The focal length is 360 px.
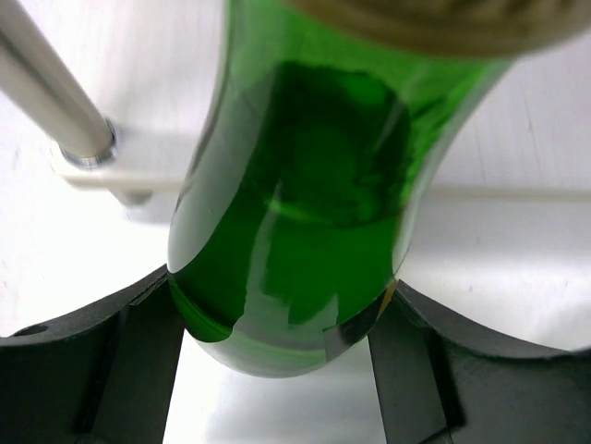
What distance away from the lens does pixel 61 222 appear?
0.24m

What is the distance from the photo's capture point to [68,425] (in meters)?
0.07

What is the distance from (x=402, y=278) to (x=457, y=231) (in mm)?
56

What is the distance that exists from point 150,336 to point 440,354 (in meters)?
0.08

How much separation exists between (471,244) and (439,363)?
8.32 inches

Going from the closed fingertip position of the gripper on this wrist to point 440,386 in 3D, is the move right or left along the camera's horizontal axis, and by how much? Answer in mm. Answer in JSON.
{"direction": "right", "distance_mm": 34}

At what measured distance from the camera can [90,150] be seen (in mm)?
176

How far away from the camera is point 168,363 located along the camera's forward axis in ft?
0.39

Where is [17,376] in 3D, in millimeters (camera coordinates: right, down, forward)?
(-42, 23, 55)

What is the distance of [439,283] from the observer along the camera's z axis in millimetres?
246

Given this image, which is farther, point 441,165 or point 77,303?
point 77,303

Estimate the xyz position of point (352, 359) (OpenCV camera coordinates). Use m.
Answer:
(0.037, 0.085, 0.228)

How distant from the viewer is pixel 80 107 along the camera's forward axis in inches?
6.13

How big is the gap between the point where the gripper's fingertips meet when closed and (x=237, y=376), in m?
0.11

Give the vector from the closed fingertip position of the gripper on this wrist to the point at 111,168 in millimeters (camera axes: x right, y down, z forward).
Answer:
(-87, -46, 33)

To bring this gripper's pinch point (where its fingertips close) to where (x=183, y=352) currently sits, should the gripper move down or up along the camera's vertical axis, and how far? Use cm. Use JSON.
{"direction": "down", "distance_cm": 6.1}

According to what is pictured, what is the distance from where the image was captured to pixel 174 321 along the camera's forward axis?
12.3 centimetres

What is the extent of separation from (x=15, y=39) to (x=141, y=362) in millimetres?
111

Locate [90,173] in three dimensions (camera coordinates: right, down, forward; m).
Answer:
(-0.103, -0.026, 0.182)

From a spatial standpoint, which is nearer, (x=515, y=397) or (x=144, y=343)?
(x=515, y=397)

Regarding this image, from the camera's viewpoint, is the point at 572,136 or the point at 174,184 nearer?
the point at 174,184

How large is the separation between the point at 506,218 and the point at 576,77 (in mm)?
99

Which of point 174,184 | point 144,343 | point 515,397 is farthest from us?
point 174,184

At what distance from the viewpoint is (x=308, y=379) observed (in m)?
0.22

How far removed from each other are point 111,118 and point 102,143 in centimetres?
1.9

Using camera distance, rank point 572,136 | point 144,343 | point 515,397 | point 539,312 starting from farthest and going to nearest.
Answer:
1. point 539,312
2. point 572,136
3. point 144,343
4. point 515,397

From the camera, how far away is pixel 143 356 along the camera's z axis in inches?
3.88
